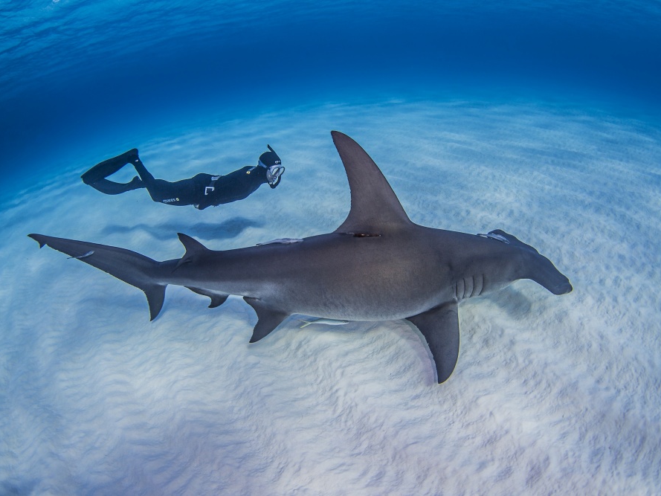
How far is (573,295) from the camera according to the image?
3.43 metres

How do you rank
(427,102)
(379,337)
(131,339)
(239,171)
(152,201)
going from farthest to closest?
(427,102)
(152,201)
(239,171)
(131,339)
(379,337)

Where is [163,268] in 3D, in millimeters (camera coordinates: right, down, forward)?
(-1632, 196, 3255)

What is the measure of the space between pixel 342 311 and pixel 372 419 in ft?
2.89

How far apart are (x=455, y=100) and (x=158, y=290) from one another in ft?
62.8

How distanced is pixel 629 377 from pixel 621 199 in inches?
164

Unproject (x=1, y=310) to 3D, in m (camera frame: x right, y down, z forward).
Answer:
(-5.17, 0.98, 5.24)

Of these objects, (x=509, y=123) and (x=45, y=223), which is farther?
(x=509, y=123)

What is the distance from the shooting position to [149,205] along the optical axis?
8.15 meters

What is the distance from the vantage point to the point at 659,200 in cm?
545

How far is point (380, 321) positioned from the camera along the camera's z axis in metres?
3.39

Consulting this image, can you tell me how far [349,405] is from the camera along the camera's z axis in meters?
2.76

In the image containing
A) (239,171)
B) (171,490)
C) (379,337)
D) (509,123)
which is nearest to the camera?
(171,490)

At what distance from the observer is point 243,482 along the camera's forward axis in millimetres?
2329

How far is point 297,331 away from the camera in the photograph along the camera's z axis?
3.50 m

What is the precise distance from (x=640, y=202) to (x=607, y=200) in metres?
0.48

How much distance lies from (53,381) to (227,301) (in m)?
2.04

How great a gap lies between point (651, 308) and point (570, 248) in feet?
3.70

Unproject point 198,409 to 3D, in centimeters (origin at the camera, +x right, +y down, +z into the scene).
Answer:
(-119, 145, 299)

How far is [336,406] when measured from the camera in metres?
2.79

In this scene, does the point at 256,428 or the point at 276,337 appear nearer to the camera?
the point at 256,428

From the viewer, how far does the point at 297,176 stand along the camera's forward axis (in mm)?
7952

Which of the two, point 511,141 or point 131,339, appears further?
point 511,141
